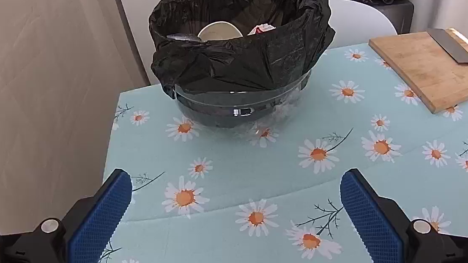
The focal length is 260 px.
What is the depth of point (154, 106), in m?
0.495
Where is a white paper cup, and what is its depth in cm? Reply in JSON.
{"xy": [217, 30], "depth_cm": 40.9}
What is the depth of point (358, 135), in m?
0.381
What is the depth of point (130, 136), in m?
0.439
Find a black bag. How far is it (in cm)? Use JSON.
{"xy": [267, 60], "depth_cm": 29.1}
